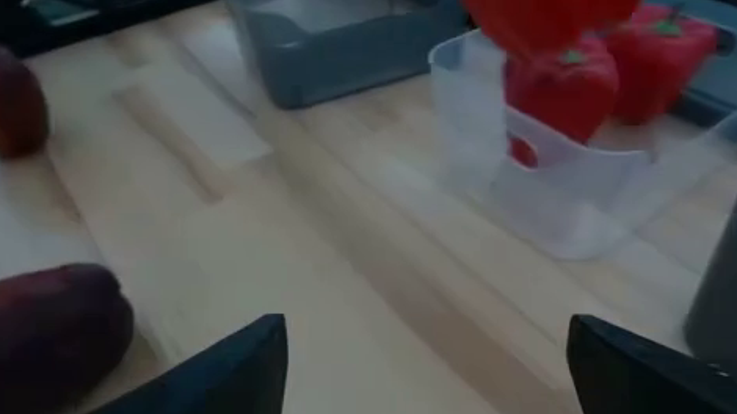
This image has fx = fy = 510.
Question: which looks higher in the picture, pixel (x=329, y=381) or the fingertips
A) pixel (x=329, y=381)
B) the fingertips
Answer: B) the fingertips

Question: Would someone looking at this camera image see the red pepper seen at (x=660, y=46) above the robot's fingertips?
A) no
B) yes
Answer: B) yes

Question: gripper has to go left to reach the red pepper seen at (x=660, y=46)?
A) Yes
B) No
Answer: B) No

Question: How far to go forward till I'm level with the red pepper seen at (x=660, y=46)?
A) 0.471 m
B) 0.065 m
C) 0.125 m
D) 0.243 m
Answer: D) 0.243 m

